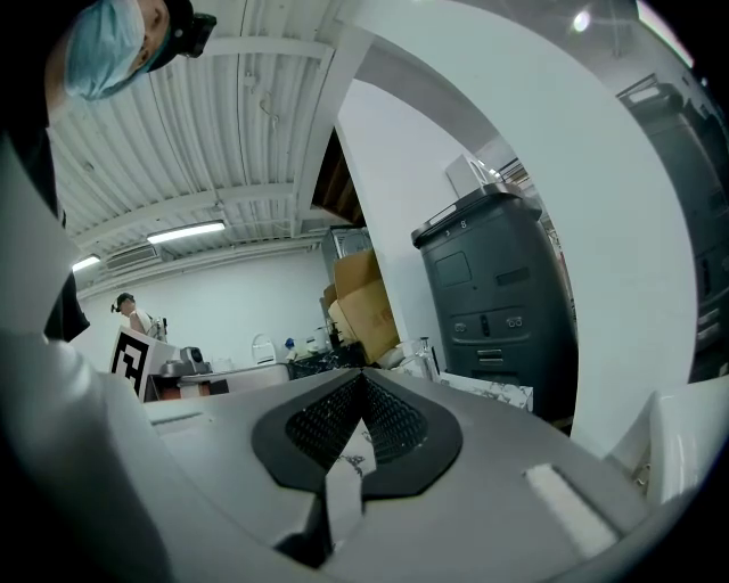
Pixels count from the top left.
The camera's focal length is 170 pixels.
The depth of the surface at [346, 273] is 100.5 cm.
The image puts the surface at [292, 196] at a depth of 210.6 cm.
The camera is separated from the surface at [473, 198] by 49.8 cm.
The image puts the surface at [343, 129] at a depth of 110.3 cm.
The distance between the lens and the surface at [353, 198] is 234.4 cm.
The estimated depth of the surface at [433, 149] from the camera is 166.5 cm.
In camera coordinates, the surface at [368, 334] has a depth of 105.9 cm.
